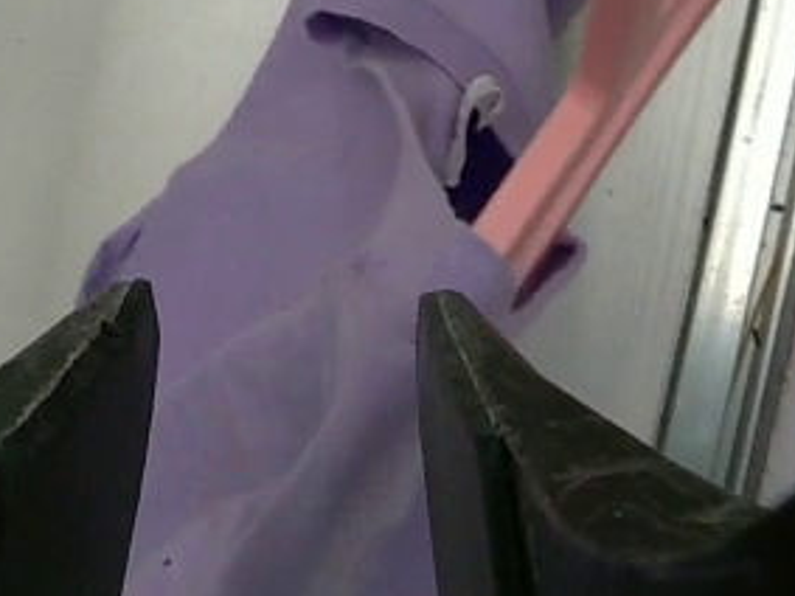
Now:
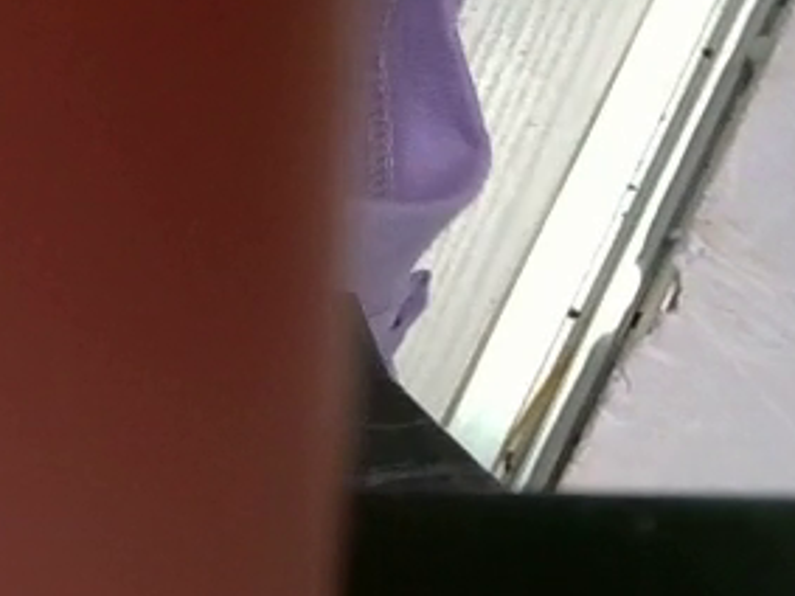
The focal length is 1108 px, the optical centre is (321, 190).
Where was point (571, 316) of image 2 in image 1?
[776, 209]
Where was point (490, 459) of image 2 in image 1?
[735, 340]
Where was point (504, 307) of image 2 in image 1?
[707, 214]
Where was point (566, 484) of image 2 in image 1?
out of view
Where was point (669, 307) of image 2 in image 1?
out of view
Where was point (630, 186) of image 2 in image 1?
out of view
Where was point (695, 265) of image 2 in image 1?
out of view
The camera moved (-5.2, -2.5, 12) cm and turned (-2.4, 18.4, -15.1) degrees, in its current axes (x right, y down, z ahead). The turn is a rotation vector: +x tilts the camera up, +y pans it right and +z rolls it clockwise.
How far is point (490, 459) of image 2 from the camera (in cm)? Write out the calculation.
Same point in image 1: (735, 340)
Lens distortion: small
Corrected for the turn = (735, 340) rotated by (2.4, -18.4, 15.1) degrees = (321, 337)
Disparity in x = 321 - 490 = -169 px
Pixels from centre = 321 - 321 = 0 px
Depth = (focal length * move right - pixels from centre * move ahead) / disparity = (1108 * (-5.2) - 0 * 12) / (-169) = (-5761.6 - 0) / (-169) = -5761.6 / (-169) = 34.1 cm
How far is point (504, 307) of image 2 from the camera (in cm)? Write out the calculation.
Same point in image 1: (707, 214)
Lens distortion: small
Corrected for the turn = (707, 214) rotated by (2.4, -18.4, 15.1) degrees = (328, 217)
Disparity in x = 328 - 504 = -176 px
Pixels from centre = 328 - 321 = 7 px
Depth = (focal length * move right - pixels from centre * move ahead) / disparity = (1108 * (-5.2) - 7 * 12) / (-176) = (-5761.6 - 84) / (-176) = -5845.6 / (-176) = 33.2 cm
